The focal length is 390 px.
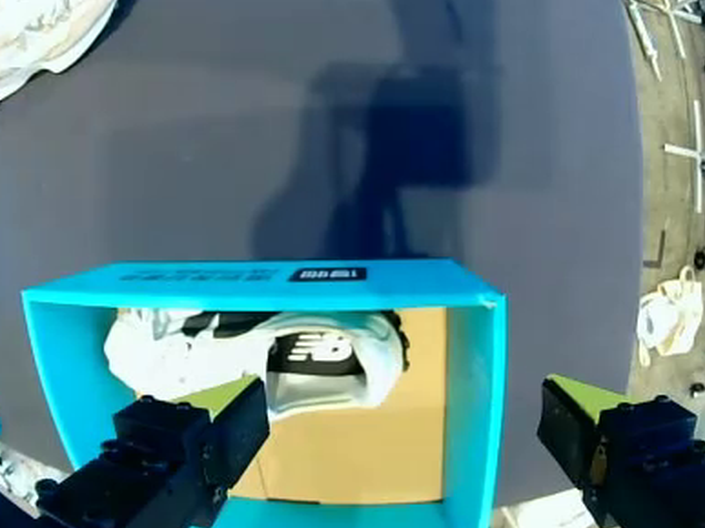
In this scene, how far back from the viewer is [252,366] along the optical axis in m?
0.263

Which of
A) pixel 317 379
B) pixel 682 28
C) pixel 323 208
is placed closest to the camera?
pixel 317 379

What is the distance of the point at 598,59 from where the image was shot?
1.036 feet

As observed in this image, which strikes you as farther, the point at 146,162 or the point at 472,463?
the point at 146,162

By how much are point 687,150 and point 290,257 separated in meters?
1.567

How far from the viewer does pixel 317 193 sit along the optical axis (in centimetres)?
35.1

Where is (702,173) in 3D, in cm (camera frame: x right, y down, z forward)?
(139.6, -34.3, 104.2)

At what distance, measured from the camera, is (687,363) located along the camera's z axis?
1.172 m

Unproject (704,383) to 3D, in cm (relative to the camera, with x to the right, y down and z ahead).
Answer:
(162.3, 62.3, 118.9)

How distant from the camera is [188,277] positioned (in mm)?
290

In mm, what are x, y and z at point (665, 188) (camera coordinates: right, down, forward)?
(1154, -266, 1062)

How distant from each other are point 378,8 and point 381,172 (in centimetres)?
17.0

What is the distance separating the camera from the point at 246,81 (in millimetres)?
337

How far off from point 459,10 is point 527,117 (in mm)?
132

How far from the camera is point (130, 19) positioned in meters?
0.328

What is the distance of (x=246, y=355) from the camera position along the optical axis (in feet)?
0.876

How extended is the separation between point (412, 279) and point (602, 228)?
23.9 centimetres

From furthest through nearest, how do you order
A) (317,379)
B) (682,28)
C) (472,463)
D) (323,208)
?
(682,28), (323,208), (317,379), (472,463)

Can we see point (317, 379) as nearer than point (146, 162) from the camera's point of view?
Yes

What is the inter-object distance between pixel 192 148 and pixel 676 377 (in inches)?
73.56

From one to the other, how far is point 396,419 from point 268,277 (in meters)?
0.208

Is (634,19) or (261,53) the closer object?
(261,53)

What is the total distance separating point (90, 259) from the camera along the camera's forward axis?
37.2 centimetres
